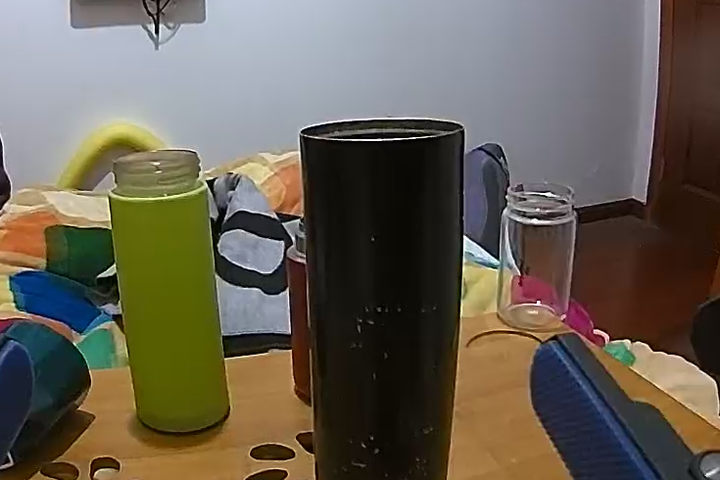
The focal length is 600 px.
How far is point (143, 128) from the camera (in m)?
1.860
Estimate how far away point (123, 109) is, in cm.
183.4
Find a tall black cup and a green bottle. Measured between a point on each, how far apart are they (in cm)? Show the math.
Tall black cup: pixel (383, 182), depth ≈ 20.4 cm
Green bottle: pixel (161, 221), depth ≈ 34.3 cm
Gap across the image ≈ 10.8 cm
Depth gap = 34.3 - 20.4 = 13.9 cm
Total distance = √(gap across the image² + depth gap²) = √(10.8² + 13.9²) = 17.6 cm
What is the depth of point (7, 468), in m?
0.314
